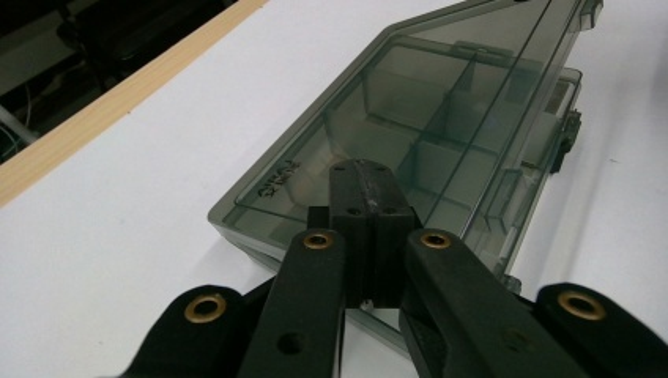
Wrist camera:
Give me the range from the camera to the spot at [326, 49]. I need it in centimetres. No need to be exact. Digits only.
34
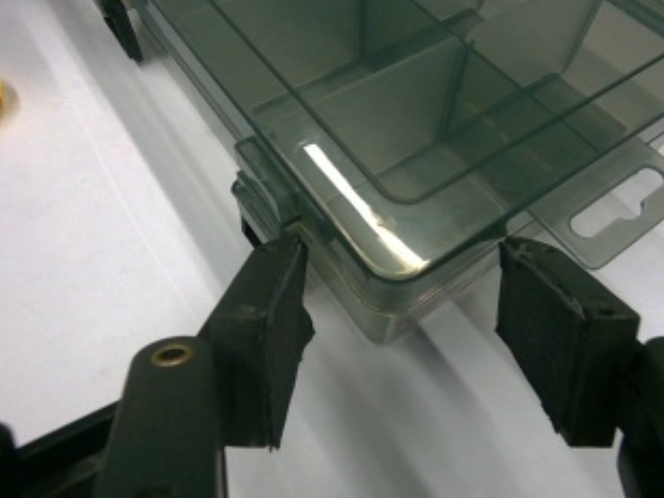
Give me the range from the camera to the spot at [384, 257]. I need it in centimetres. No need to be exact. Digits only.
9
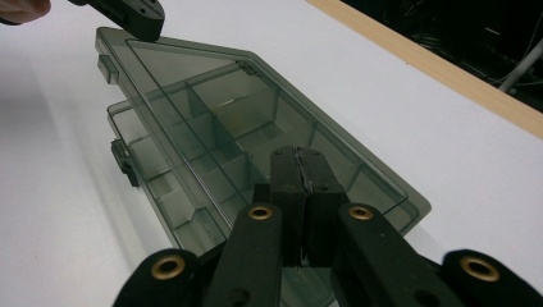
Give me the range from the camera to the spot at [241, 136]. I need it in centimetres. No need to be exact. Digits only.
25
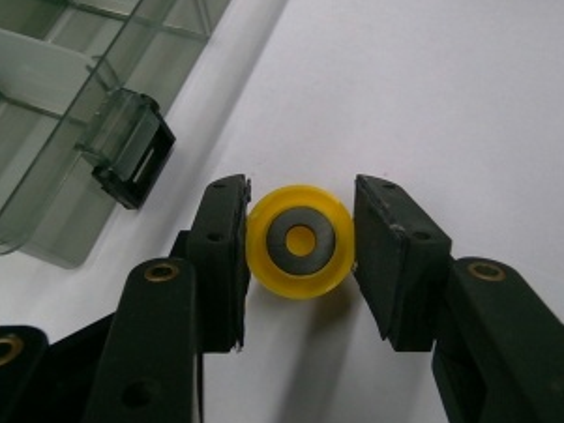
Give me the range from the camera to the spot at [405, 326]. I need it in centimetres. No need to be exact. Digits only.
8
